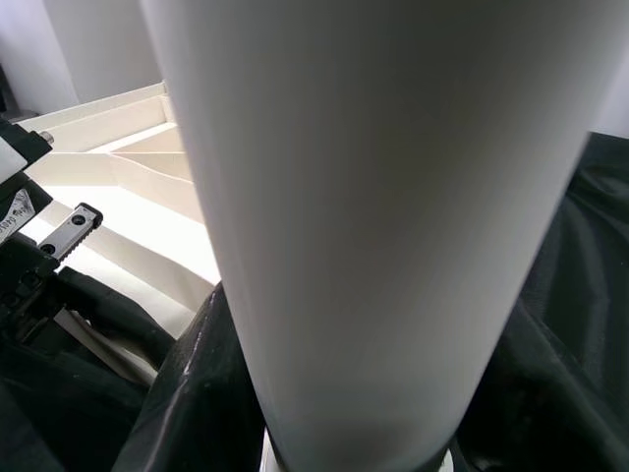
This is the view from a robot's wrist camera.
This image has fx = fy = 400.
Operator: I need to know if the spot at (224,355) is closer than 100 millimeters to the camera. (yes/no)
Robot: yes
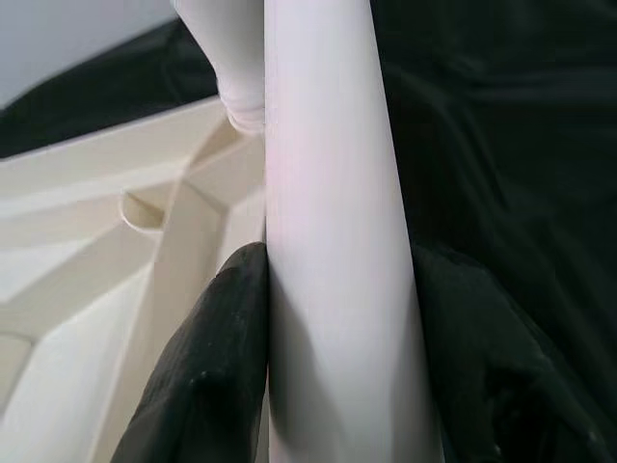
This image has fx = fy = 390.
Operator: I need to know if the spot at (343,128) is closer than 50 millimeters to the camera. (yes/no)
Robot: no
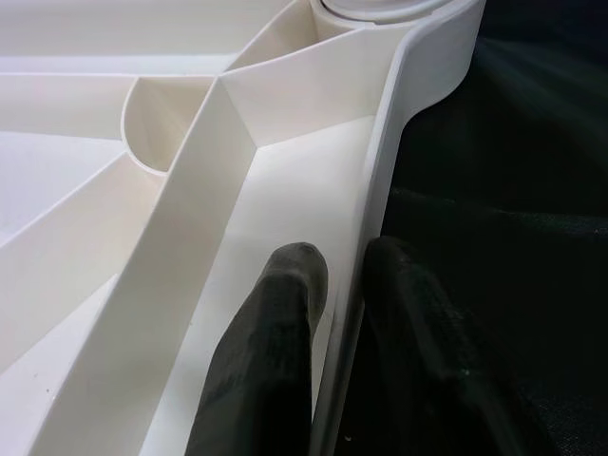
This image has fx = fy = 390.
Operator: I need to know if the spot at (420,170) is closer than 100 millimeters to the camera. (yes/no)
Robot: no
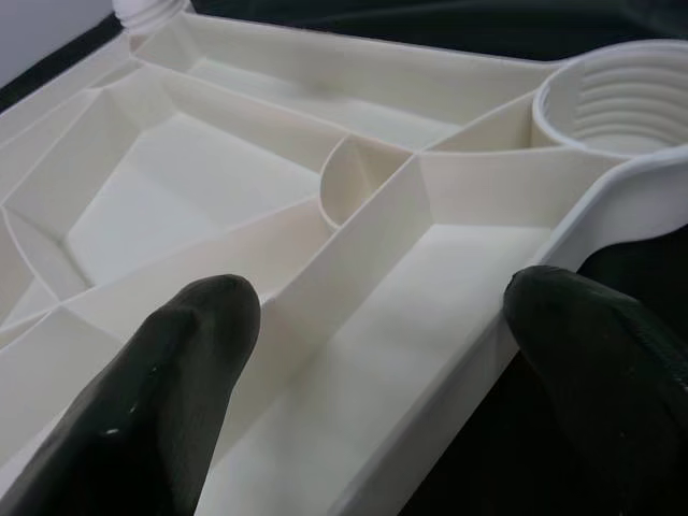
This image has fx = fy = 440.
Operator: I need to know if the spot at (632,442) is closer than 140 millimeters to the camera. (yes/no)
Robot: yes
